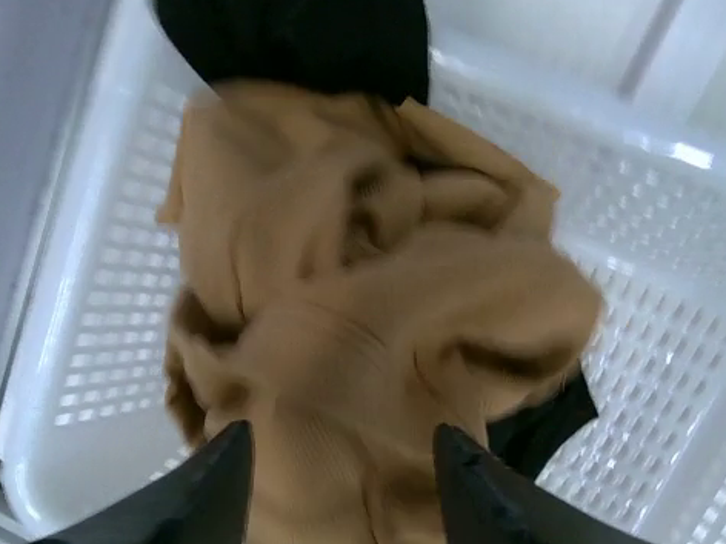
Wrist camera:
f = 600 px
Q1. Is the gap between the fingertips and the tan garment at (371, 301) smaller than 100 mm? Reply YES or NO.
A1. YES

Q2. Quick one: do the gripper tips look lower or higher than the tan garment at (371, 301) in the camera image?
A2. lower

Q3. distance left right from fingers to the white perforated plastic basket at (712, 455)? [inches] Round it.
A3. right: 7 in

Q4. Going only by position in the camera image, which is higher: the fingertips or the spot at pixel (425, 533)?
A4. the fingertips

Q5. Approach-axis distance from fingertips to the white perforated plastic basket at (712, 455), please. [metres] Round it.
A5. approximately 0.08 m

